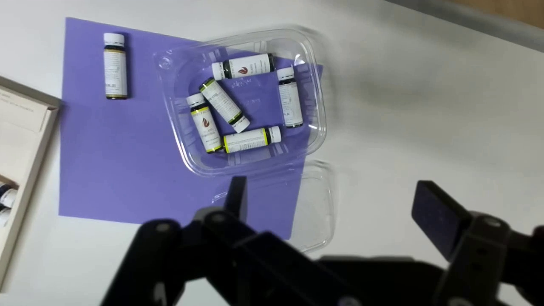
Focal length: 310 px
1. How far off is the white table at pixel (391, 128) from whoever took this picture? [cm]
About 46.1 cm.
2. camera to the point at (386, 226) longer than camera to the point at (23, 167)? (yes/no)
Yes.
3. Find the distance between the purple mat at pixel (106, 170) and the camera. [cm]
About 41.9 cm.
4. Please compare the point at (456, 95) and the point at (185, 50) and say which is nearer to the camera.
The point at (185, 50).
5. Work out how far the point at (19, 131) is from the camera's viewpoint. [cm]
About 38.9 cm.
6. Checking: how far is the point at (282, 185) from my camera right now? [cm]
About 45.7 cm.
